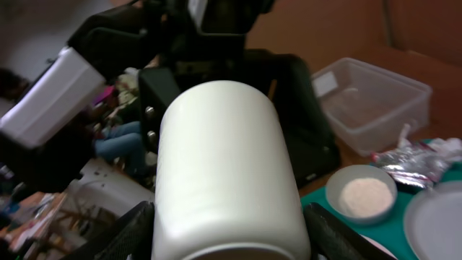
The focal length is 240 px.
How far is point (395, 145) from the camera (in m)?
0.53
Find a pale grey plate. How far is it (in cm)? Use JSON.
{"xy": [434, 211], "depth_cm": 39.0}
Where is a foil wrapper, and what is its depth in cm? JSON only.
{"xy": [413, 162], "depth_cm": 42.1}
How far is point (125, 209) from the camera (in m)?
0.41
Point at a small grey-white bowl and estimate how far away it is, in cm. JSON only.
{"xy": [355, 172], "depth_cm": 48.5}
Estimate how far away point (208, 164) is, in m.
0.10
